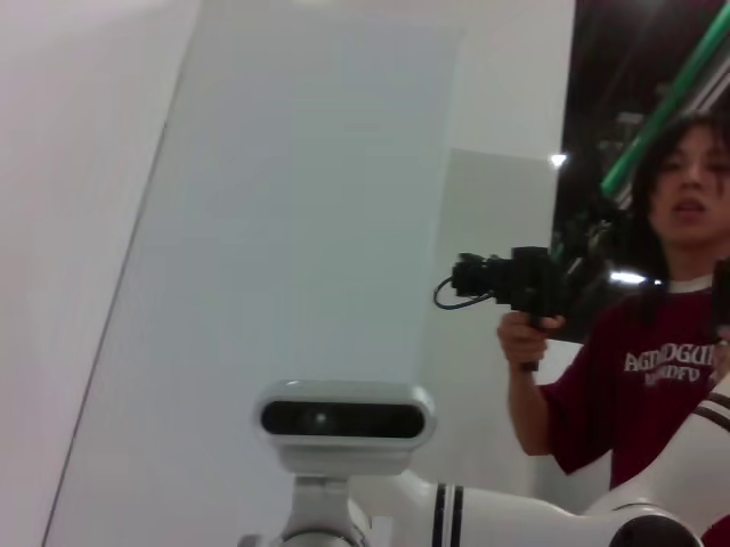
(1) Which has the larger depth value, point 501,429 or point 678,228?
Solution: point 501,429
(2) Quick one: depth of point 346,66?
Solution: around 91.2 cm
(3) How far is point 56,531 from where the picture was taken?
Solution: around 72.3 cm
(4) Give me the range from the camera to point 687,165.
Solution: around 105.8 cm
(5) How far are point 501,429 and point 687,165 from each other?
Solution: around 72.0 cm
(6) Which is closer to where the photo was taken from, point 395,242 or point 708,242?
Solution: point 395,242
